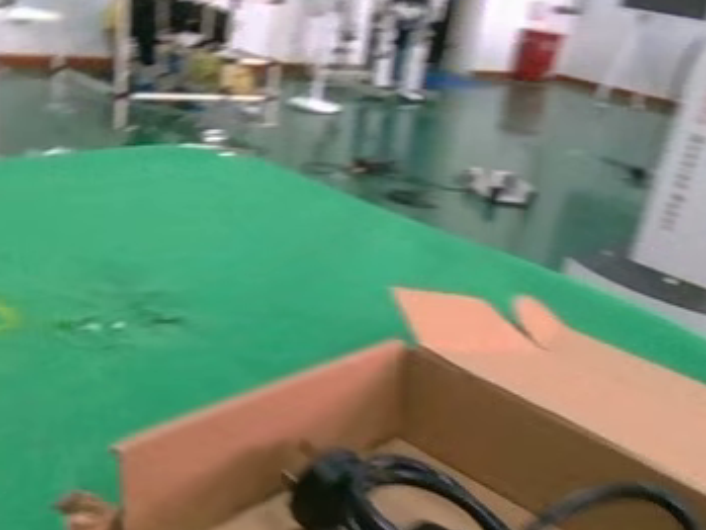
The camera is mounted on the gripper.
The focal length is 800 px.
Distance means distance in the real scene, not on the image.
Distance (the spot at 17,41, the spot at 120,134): 43.9 inches.
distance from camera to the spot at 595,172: 195.0 inches.
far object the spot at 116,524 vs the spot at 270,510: The spot at 270,510.
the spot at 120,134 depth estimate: 164.7 inches.
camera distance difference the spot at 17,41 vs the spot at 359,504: 173.7 inches.
